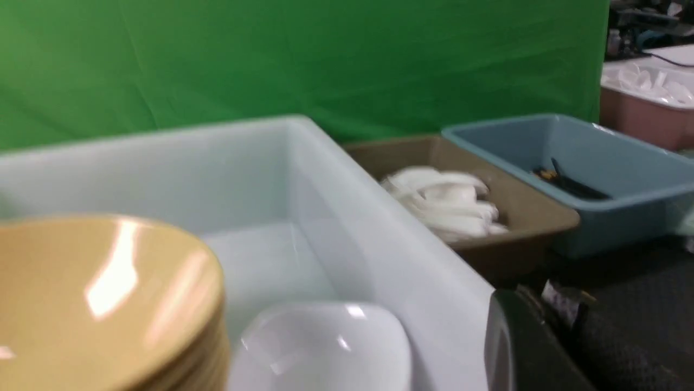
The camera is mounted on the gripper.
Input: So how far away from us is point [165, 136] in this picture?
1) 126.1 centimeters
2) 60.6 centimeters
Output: 2
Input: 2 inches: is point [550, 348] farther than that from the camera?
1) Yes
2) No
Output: 1
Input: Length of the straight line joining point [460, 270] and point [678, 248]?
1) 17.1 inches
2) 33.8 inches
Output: 1
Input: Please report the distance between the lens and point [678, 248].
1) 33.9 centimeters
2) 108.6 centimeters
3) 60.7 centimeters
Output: 3
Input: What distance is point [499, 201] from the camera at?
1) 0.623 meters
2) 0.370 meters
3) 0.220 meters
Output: 1
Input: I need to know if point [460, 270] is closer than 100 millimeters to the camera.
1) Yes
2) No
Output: 2
